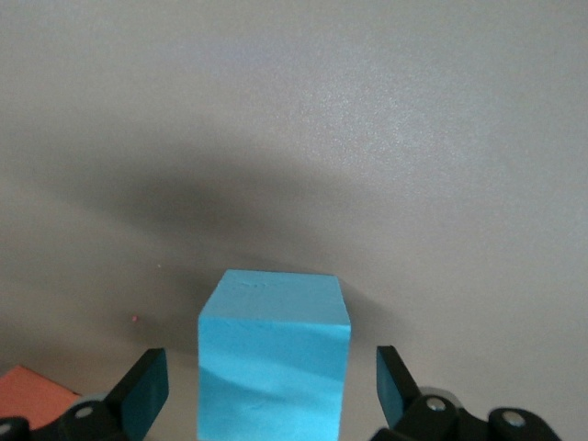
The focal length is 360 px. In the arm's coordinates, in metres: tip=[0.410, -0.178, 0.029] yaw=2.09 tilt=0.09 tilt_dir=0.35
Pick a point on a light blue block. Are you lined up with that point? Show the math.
Light blue block: pixel (273, 363)
Going straight down, the gripper lands at: (272, 351)
Error right in the image ≈ 0.002 m
Error up in the image ≈ 0.008 m (as if seen from straight overhead; perspective puts the point's pixel below the landing spot)
Image right, in the arm's axes = (cos(yaw), sin(yaw)) = (cos(2.09), sin(2.09)) = (-0.496, 0.868)
Image up, in the arm's axes = (-sin(yaw), cos(yaw)) = (-0.868, -0.496)
Move = error right × image right + error up × image up = 0.002 × (-0.496, 0.868) + 0.008 × (-0.868, -0.496) = (-0.008, -0.002) m
Goal = tip + move = (0.410, -0.178) + (-0.008, -0.002) = (0.402, -0.180) m
Distance to move = √((-0.008)² + (-0.002)²) = 0.008 m
Lined up (within 0.02 m)? 0.008 < 0.02, so yes
